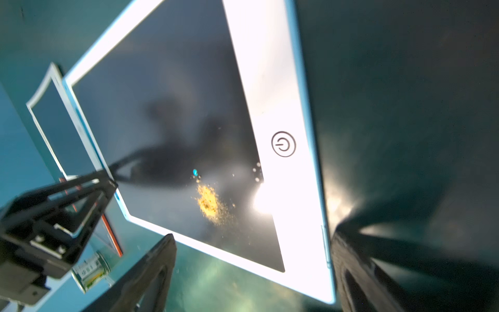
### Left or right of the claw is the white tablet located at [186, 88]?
Left

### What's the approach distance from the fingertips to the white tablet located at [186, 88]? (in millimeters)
Roughly 54 mm

